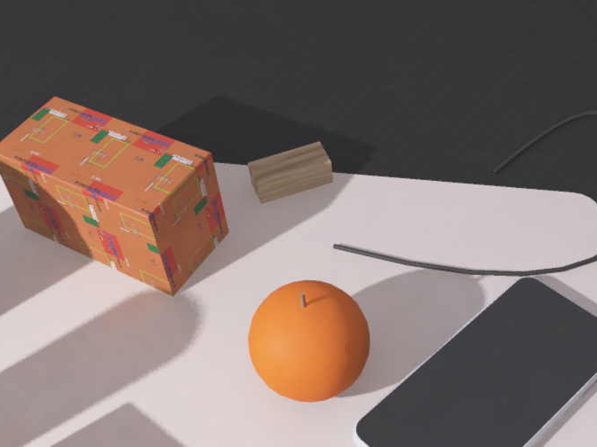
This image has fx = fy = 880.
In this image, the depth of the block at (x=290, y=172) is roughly 0.599 metres.
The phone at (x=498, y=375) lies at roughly 0.485 metres from the camera.
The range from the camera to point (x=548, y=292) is 0.522 metres.
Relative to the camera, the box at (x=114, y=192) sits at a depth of 0.521 metres.
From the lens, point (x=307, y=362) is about 0.453 metres away.
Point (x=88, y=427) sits 0.496 metres from the camera.
